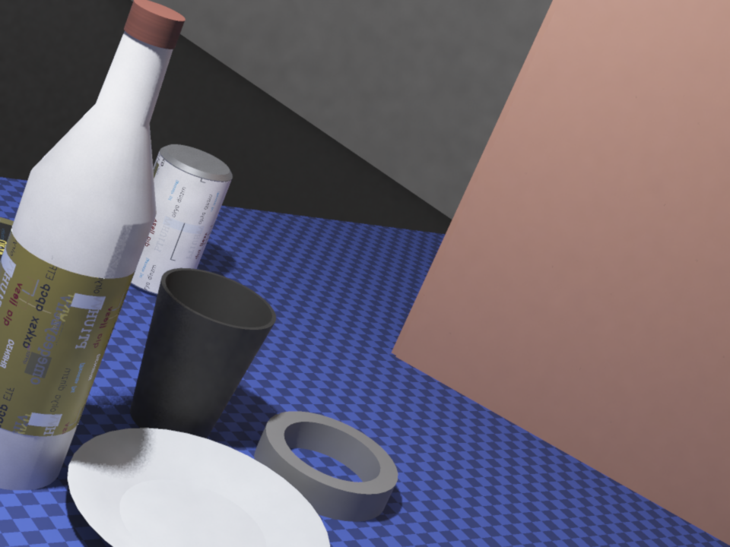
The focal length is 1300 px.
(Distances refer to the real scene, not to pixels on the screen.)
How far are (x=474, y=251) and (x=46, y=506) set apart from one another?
1.690 ft

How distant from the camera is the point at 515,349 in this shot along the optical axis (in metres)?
1.182

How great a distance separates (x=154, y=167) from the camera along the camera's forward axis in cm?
111.2

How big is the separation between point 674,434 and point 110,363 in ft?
1.623

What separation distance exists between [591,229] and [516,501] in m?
0.250

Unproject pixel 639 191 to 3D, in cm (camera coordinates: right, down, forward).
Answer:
(23.5, -7.1, 111.6)

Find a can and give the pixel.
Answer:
[181, 212]

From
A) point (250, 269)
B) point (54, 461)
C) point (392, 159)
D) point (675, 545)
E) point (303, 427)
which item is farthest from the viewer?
point (392, 159)

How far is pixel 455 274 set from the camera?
1.191 metres

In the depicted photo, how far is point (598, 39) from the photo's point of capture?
110.7cm

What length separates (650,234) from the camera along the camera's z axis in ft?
3.671

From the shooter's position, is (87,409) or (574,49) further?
(574,49)

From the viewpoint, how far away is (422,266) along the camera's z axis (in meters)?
1.511

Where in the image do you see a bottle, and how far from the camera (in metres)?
(77, 254), 0.735 metres

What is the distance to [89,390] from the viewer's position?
2.622ft

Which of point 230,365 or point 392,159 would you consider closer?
point 230,365

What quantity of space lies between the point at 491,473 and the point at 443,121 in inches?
149.52

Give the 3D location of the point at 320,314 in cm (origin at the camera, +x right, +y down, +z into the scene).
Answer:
(-4.3, 4.0, 124.8)

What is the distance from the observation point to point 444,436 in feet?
3.639
